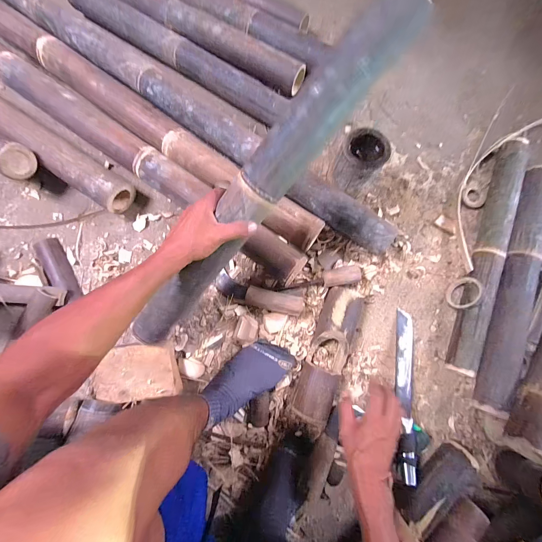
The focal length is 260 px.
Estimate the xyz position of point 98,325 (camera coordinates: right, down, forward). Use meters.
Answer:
(-0.203, 0.064, 0.307)

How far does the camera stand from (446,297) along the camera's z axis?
0.611 m

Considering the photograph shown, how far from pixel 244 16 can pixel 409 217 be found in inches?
26.04

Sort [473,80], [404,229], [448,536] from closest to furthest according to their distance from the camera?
[448,536]
[404,229]
[473,80]

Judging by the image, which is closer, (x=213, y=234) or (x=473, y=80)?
(x=213, y=234)

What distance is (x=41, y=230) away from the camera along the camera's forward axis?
63.8cm

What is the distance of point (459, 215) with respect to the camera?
2.081 ft

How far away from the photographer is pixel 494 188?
2.073 feet

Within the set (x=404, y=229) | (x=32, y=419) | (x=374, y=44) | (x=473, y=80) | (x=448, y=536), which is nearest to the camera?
(x=32, y=419)

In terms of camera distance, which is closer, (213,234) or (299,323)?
(213,234)

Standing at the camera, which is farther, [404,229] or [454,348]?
[404,229]

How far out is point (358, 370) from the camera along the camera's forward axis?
1.904 ft

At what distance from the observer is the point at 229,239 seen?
1.278ft

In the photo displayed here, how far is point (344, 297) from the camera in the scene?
55.8 cm

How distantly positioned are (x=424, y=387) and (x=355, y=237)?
1.207ft

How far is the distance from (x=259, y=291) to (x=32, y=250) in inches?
22.04

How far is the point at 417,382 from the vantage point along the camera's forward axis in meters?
0.583

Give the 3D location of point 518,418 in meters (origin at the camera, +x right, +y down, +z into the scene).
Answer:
(0.438, 0.261, 0.462)

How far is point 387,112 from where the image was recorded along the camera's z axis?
69.6 cm

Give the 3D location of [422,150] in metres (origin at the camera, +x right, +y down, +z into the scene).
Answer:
(0.398, -0.318, 0.685)

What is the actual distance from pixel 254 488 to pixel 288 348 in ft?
0.923

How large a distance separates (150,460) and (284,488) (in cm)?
40.2

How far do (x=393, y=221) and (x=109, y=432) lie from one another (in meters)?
0.668
